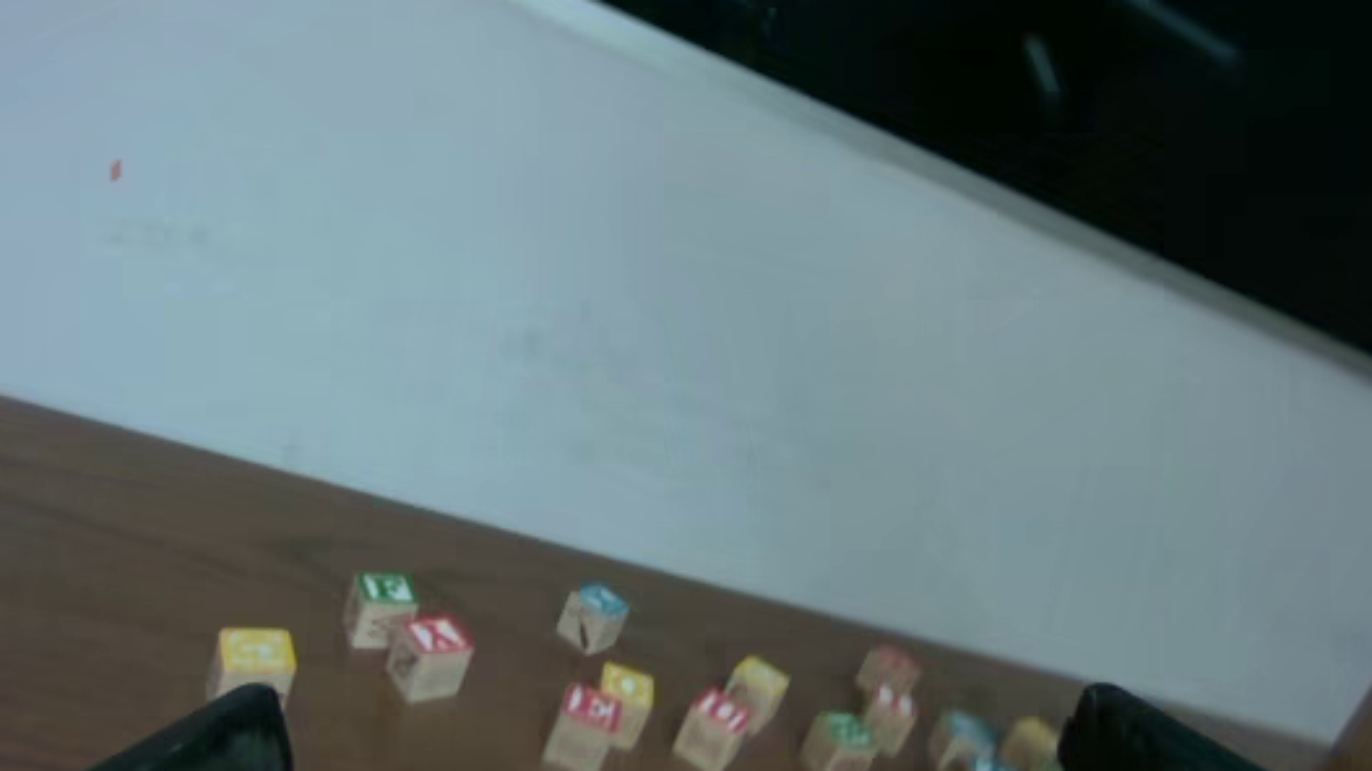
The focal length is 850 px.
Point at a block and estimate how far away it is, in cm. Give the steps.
Pixel: (430, 657)
Edges: (429, 616), (429, 699)
Apparent size = 699 − 616 = 83 px
True size ≈ 4.2 cm
Depth = focal length × true size ÷ apparent size = 850 × 4.2 ÷ 83 = 43.0 cm
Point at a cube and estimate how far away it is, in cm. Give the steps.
Pixel: (587, 725)
Edges: (570, 768), (599, 693)
Apparent size = √((599 − 570)² + (768 − 693)²) = 80 px
True size ≈ 3.9 cm
Depth = focal length × true size ÷ apparent size = 850 × 3.9 ÷ 80 = 41.4 cm
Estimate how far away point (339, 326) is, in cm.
57.9
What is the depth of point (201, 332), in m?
0.563
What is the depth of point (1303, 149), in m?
0.726
